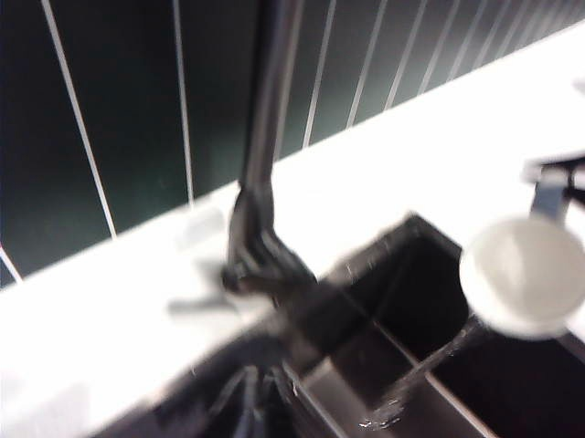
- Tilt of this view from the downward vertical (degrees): 42
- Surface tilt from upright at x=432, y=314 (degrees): 2
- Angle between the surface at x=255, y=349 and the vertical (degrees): 87
